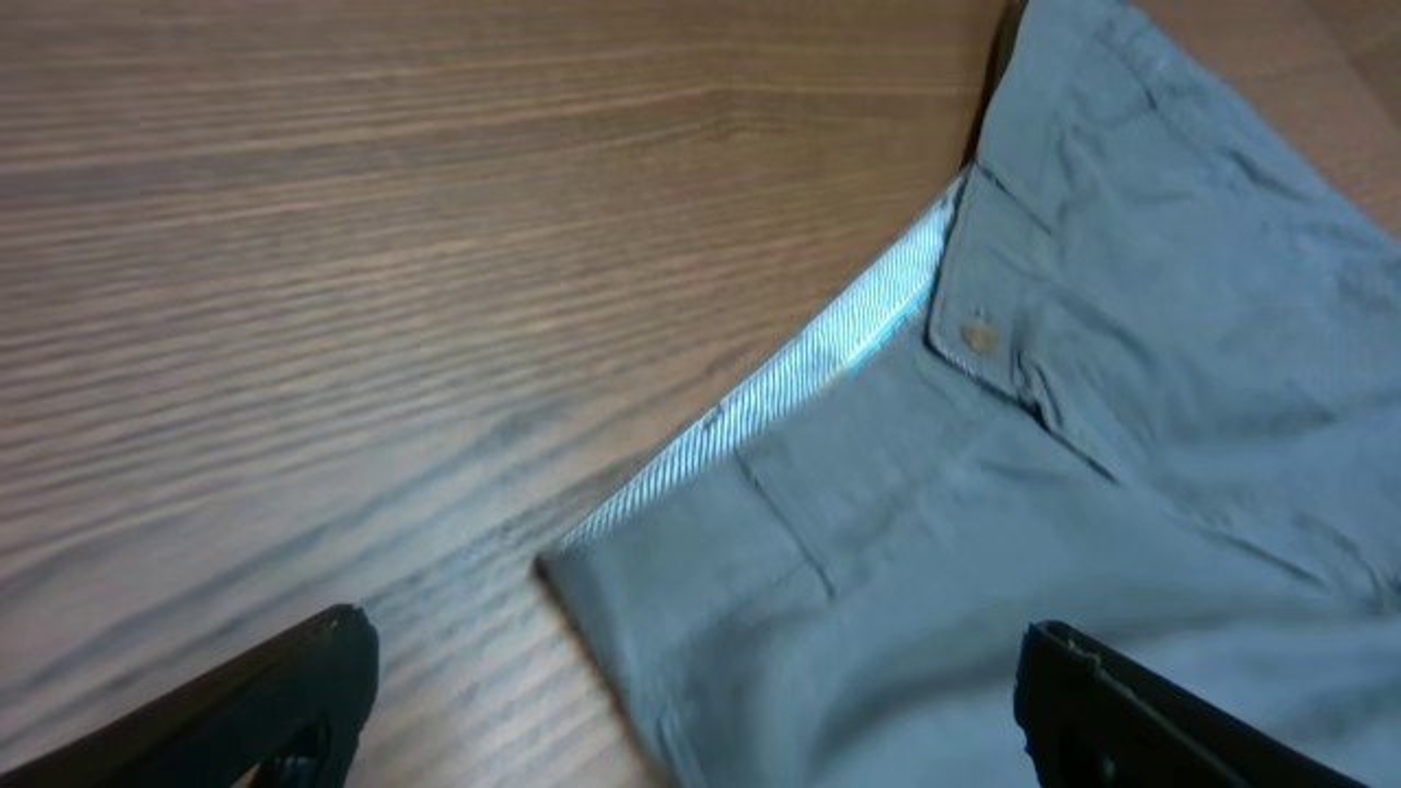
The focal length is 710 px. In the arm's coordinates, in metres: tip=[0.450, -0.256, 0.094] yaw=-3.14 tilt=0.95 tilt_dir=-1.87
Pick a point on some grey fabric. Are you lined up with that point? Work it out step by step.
Grey fabric: pixel (1102, 458)
Going straight down, the gripper lands at: (544, 680)
Offset right in the picture: about 0.217 m
Offset up in the picture: about 0.090 m
Picture right, in the arm's axes = (cos(yaw), sin(yaw)) = (cos(-3.14), sin(-3.14)) = (-1.000, -0.002)
Picture up, in the arm's axes = (-sin(yaw), cos(yaw)) = (0.002, -1.000)
Move = offset right * picture right + offset up * picture up = 0.217 * (-1.000, -0.002) + 0.090 * (0.002, -1.000) = (-0.217, -0.090) m
Goal = tip + move = (0.450, -0.256) + (-0.217, -0.090) = (0.233, -0.346) m
Length of the move = sqrt((-0.217)^2 + (-0.090)^2) = 0.235 m
Lined up (within 0.02 m)? 0.235 >= 0.02, so no
